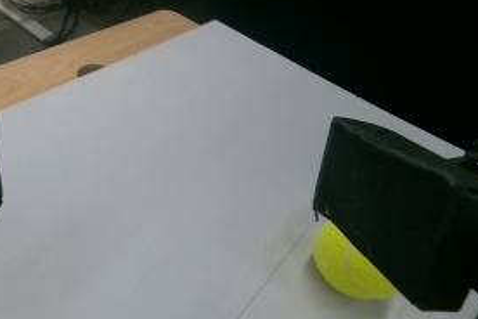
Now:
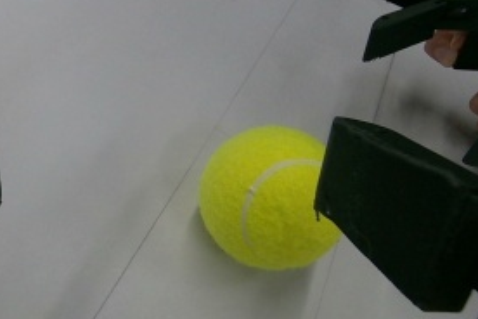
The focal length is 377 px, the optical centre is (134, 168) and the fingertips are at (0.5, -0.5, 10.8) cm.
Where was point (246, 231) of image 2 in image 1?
[348, 265]
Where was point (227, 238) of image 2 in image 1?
[334, 270]
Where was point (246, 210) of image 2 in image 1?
[349, 253]
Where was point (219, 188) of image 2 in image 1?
[330, 239]
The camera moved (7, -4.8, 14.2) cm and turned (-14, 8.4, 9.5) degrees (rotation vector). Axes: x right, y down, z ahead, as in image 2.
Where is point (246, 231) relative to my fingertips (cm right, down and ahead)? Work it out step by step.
Match in image 1: (348, 265)
Lens distortion: small
Without the rotation = (348, 265) rotated by (14, -8.4, -9.5) degrees = (281, 139)
Shift in y = 139 − 231 = -92 px
Pixels from centre = 139 − 168 = -29 px
Depth = (focal length × move down − pixels from centre × move ahead) ÷ shift = (377 × (-4.8) − (-29) × 14.2) ÷ (-92) = (-1809.6 − (-411.8)) ÷ (-92) = -1397.8 ÷ (-92) = 15.2 cm
Right of the camera = (x − centre x) × depth ÷ focal length = (246 − 134) × 15.2 ÷ 377 = 4.5 cm
Down from the camera = (y − centre y) × depth ÷ focal length = (231 − 168) × 15.2 ÷ 377 = 2.5 cm
From the fingertips = (right, down, depth) − fingertips = (4.5, 2.5, 15.2) − (0.5, -0.5, 10.8) = (4.0, 3.0, 4.4) cm
Would closing now pinch that exact spot? no
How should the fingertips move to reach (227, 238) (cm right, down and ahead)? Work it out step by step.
Match in image 1: (334, 270)
Lens distortion: small
Without the rotation = (334, 270) rotated by (14, -8.4, -9.5) degrees = (269, 146)
Shift in y = 146 − 238 = -92 px
Pixels from centre = 146 − 168 = -22 px
Depth = (focal length × move down − pixels from centre × move ahead) ÷ shift = (377 × (-4.8) − (-22) × 14.2) ÷ (-92) = (-1809.6 − (-312.4)) ÷ (-92) = -1497.2 ÷ (-92) = 16.3 cm
Right of the camera = (x − centre x) × depth ÷ focal length = (227 − 134) × 16.3 ÷ 377 = 4.0 cm
Down from the camera = (y − centre y) × depth ÷ focal length = (238 − 168) × 16.3 ÷ 377 = 3.0 cm
From the fingertips = (right, down, depth) − fingertips = (4.0, 3.0, 16.3) − (0.5, -0.5, 10.8) = (3.5, 3.5, 5.5) cm
Would closing now pinch that exact spot? no
